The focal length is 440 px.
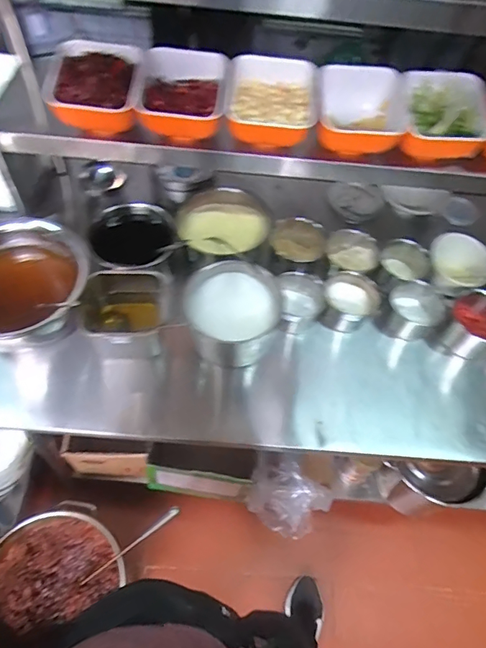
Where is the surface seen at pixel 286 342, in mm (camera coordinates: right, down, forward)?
(100, 43, 1011)

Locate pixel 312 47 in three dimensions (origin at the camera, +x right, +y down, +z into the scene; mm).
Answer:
(396, -1565, 2508)

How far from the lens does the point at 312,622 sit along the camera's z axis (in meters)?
1.257

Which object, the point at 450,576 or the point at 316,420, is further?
the point at 450,576

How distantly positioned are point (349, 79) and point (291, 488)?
97.8 cm

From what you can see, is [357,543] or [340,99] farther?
[357,543]

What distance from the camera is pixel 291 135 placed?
0.850 metres

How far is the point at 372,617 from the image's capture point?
54.64 inches

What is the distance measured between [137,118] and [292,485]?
953 mm

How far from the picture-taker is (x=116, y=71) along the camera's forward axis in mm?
820

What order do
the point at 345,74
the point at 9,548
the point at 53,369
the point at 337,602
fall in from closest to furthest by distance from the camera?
the point at 345,74 < the point at 53,369 < the point at 9,548 < the point at 337,602

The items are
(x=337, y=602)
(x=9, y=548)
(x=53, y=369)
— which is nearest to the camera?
(x=53, y=369)

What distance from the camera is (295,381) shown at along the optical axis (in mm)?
948

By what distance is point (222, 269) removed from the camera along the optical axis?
91.7 centimetres

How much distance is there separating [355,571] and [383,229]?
3.626 feet

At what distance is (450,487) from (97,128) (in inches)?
47.77

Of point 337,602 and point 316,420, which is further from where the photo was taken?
point 337,602

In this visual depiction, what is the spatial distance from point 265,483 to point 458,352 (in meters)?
0.582

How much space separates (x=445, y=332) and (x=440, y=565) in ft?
3.100

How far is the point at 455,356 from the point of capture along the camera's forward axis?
1.022 m

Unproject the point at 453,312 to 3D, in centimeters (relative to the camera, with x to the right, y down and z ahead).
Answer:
(48.4, -2.6, 101.9)

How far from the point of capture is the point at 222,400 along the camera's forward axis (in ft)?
3.158

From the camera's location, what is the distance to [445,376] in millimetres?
1027
